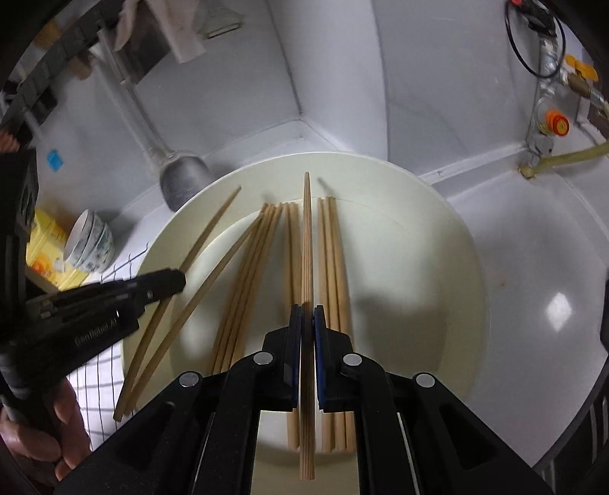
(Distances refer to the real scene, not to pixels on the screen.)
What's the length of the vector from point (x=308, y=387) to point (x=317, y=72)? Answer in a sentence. The 3D distance between point (x=308, y=387) and point (x=317, y=72) comes to 32.2 cm.
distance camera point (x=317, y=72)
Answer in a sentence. From where the picture was taken, point (x=317, y=72) is about 22.6 cm away.
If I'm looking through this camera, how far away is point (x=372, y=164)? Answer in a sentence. In camera coordinates, point (x=372, y=164) has a depth of 19.3 cm.
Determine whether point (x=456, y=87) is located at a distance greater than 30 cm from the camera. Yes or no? No
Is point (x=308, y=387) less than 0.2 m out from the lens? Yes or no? Yes
